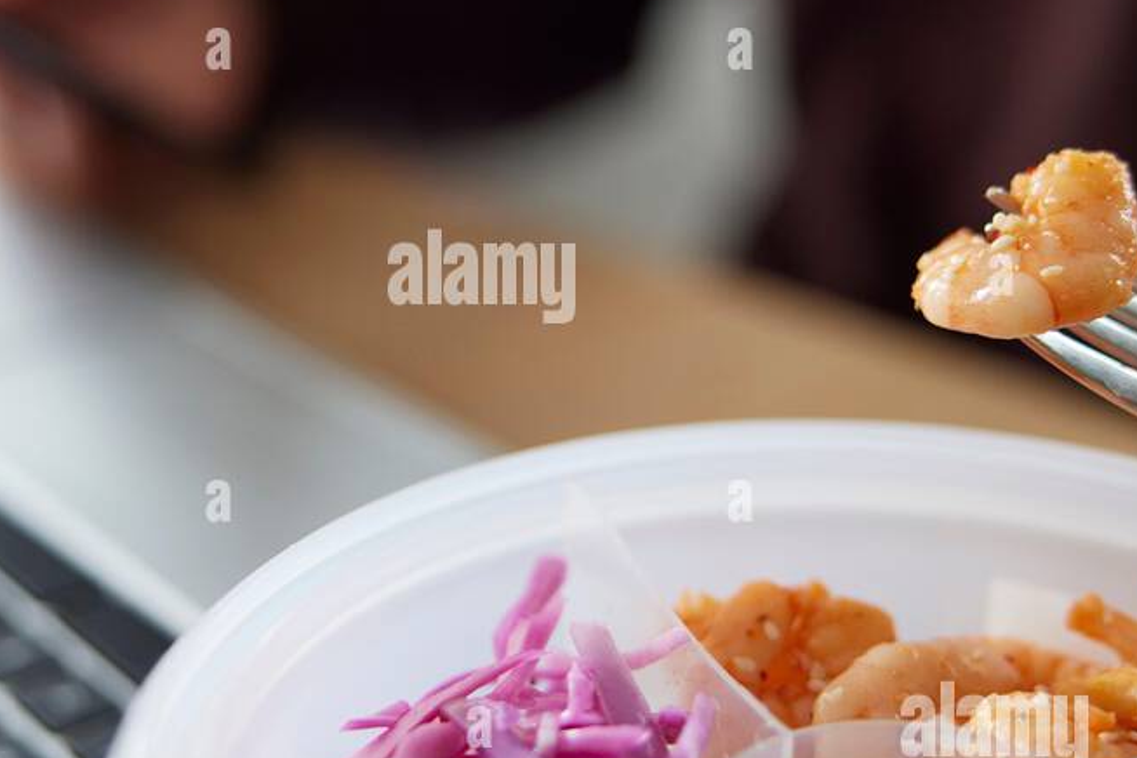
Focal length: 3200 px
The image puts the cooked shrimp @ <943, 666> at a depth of 49.6 centimetres.
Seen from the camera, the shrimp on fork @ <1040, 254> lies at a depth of 47.3 centimetres.
